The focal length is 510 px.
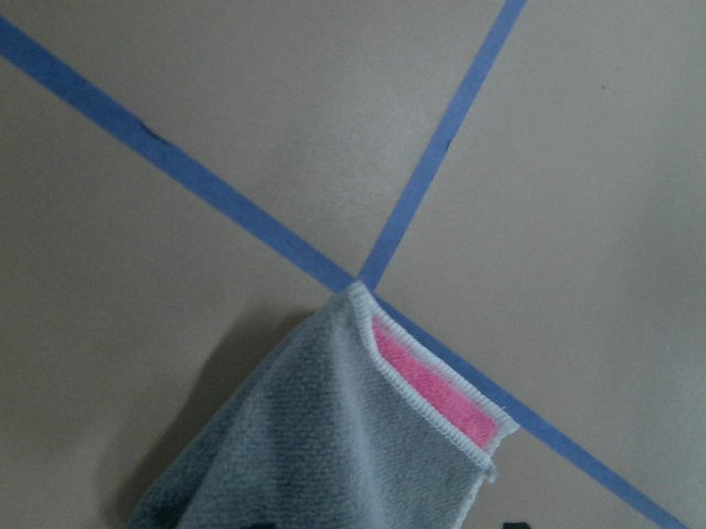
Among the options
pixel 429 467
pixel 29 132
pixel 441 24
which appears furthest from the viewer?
pixel 441 24

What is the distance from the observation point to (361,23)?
216 millimetres

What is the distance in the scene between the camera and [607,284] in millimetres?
290

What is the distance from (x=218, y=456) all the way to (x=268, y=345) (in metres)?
0.04

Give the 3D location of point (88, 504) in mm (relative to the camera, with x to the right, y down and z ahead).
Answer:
(-84, 75, 161)

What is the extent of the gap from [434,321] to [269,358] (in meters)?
0.08

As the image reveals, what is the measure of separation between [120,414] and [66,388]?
1.9 centimetres

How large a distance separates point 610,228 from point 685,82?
0.13m

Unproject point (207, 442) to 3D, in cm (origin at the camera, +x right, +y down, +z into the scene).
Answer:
(-4.9, 6.0, 17.4)

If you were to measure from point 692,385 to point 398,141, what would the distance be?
260 millimetres

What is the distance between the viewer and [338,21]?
211mm

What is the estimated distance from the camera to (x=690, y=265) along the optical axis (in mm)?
332

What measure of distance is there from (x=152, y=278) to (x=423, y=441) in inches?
4.81

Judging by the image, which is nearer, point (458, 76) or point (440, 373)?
point (440, 373)

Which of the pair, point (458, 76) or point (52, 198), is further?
point (458, 76)

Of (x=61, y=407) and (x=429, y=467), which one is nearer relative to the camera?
(x=61, y=407)

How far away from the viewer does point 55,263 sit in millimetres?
159

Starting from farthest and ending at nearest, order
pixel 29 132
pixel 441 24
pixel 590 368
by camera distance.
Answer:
pixel 590 368 > pixel 441 24 > pixel 29 132

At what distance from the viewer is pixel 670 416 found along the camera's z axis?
0.32 m

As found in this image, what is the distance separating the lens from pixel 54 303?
15.9 centimetres

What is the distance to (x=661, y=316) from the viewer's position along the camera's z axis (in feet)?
1.03

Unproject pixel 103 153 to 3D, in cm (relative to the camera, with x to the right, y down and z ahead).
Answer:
(-8.1, -3.7, 16.7)

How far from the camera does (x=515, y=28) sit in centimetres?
26.1
